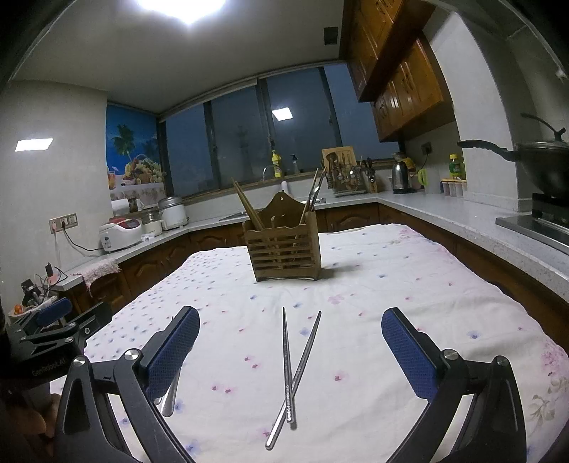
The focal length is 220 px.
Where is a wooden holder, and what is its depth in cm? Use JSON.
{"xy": [287, 249], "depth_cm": 45.3}
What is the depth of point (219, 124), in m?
2.085
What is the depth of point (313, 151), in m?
2.016
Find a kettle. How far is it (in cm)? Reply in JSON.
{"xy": [400, 174], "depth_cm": 132.1}
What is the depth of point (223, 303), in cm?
40.6
